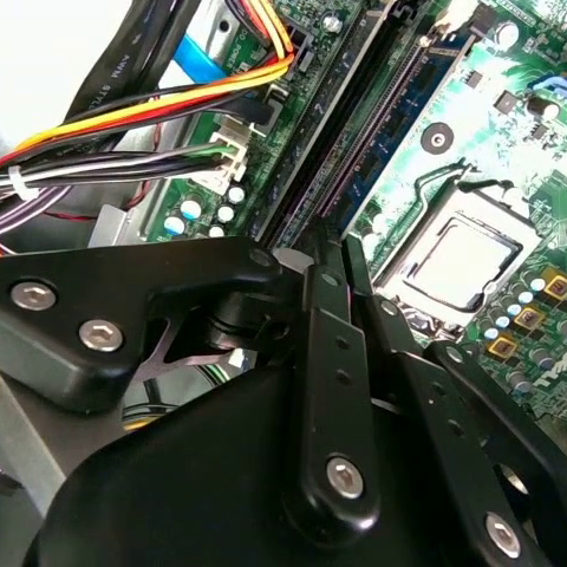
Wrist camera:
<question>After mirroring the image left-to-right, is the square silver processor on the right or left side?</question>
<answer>left</answer>
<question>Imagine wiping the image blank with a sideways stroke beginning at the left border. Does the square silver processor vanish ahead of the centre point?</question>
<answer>no</answer>
